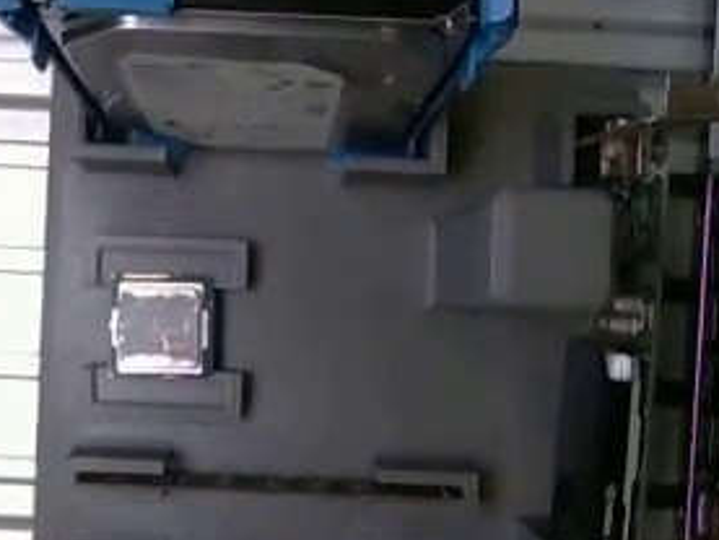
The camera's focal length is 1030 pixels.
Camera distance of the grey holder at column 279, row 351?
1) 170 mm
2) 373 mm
2
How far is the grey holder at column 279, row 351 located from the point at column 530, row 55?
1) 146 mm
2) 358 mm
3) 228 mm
1
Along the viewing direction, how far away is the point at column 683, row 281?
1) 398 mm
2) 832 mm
1
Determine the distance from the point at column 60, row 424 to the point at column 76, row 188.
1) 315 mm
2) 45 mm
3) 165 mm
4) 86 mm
4
